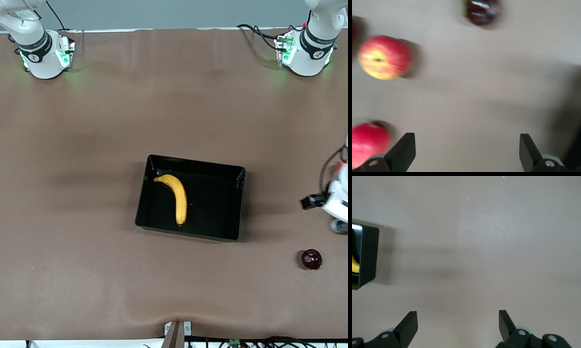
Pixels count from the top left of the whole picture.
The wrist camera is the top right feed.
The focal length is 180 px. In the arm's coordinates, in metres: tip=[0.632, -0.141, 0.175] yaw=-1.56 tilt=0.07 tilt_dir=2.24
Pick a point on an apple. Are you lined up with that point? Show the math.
Apple: at (384, 57)
Going straight down, the gripper lands at: (478, 96)
Gap right in the picture ≈ -0.140 m
Gap up in the picture ≈ 0.080 m
Picture right, in the arm's axes = (cos(yaw), sin(yaw)) = (cos(-1.56), sin(-1.56)) = (0.011, -1.000)
Picture up, in the arm's axes = (-sin(yaw), cos(yaw)) = (1.000, 0.011)
Move = gap right · picture right + gap up · picture up = -0.140 · (0.011, -1.000) + 0.080 · (1.000, 0.011) = (0.078, 0.141) m
New position = tip + move = (0.632, -0.141) + (0.078, 0.141) = (0.710, 0.000) m
Distance to move = √(0.078² + 0.141²) = 0.161 m
Lined up (within 0.02 m)? 0.161 ≥ 0.02, so no
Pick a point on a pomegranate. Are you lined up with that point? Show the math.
Pomegranate: at (362, 145)
Going straight down, the gripper lands at: (478, 96)
Gap right in the picture ≈ -0.199 m
Gap up in the picture ≈ -0.072 m
Picture right, in the arm's axes = (cos(yaw), sin(yaw)) = (cos(-1.56), sin(-1.56)) = (0.011, -1.000)
Picture up, in the arm's axes = (-sin(yaw), cos(yaw)) = (1.000, 0.011)
Move = gap right · picture right + gap up · picture up = -0.199 · (0.011, -1.000) + (-0.072) · (1.000, 0.011) = (-0.074, 0.198) m
New position = tip + move = (0.632, -0.141) + (-0.074, 0.198) = (0.558, 0.057) m
Distance to move = √((-0.074)² + 0.198²) = 0.211 m
Lined up (within 0.02 m)? 0.211 ≥ 0.02, so no
